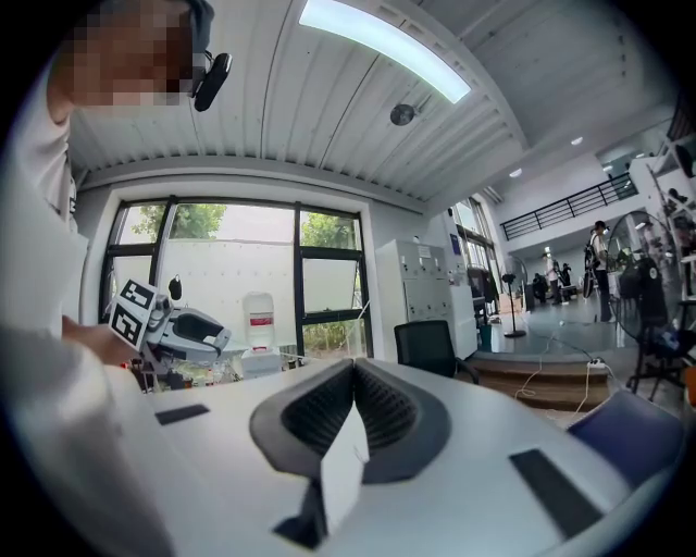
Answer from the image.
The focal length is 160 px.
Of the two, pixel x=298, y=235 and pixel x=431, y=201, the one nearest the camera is pixel x=298, y=235.
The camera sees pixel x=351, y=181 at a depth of 2.06 m.
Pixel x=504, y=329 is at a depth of 2.70 m.
